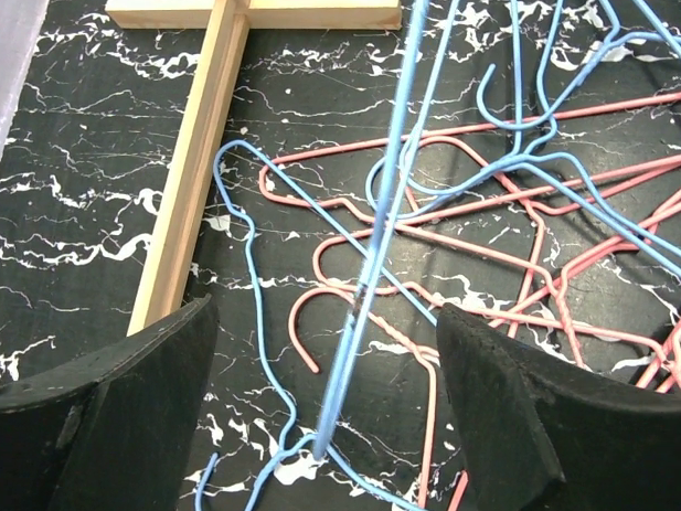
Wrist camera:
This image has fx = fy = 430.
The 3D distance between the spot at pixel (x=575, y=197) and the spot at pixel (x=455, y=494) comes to 20.1 cm.
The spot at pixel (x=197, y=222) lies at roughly 33.7 cm from the camera.
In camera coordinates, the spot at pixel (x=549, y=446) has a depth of 7.1 cm.
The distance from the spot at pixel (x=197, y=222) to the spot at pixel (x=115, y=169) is 11.0 cm.
